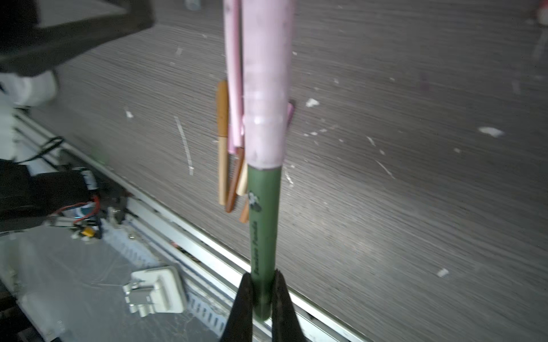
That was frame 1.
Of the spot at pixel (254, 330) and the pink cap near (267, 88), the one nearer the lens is the pink cap near (267, 88).
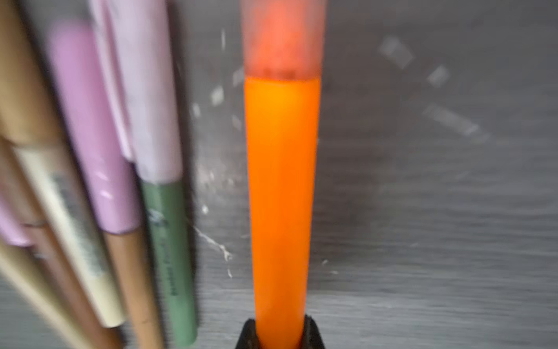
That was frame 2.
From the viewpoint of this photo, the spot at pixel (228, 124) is 0.08 metres away.
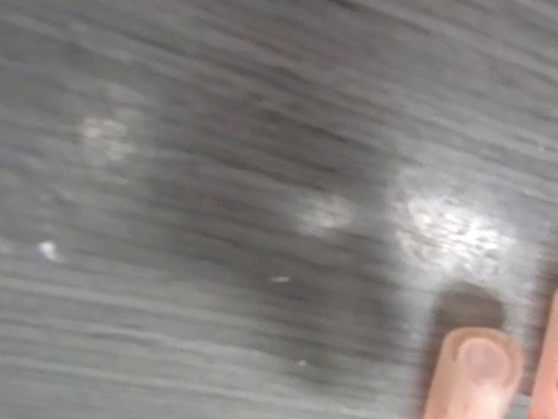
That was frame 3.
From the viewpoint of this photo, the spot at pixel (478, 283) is 0.09 metres away.
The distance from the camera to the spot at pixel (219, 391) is 0.11 metres.
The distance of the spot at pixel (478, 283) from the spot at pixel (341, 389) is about 0.04 metres.
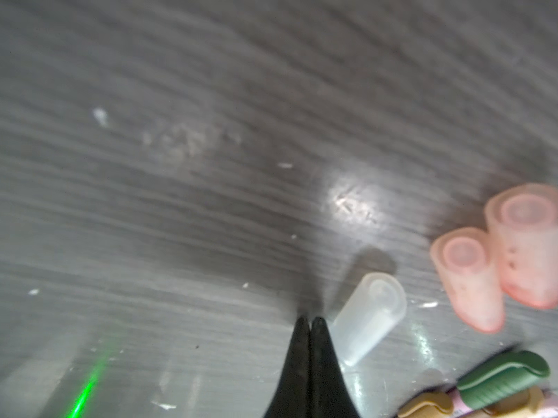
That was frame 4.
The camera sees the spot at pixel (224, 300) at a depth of 0.09 metres.
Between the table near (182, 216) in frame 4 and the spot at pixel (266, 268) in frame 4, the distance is 0.03 metres.
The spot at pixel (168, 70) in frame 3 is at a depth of 0.07 metres.
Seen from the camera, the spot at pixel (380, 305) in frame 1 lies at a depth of 0.19 metres.
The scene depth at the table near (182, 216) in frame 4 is 0.07 metres.
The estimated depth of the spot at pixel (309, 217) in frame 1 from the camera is 0.21 metres.
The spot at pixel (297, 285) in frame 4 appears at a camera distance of 0.08 metres.
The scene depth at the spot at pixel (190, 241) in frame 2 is 0.10 metres.
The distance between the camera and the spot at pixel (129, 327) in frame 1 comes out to 0.37 metres.
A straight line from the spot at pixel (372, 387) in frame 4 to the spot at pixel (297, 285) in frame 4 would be 0.12 metres long.
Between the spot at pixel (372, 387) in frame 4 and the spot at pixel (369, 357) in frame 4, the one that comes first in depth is the spot at pixel (369, 357) in frame 4.
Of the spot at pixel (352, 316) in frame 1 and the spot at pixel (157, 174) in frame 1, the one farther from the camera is the spot at pixel (157, 174) in frame 1.
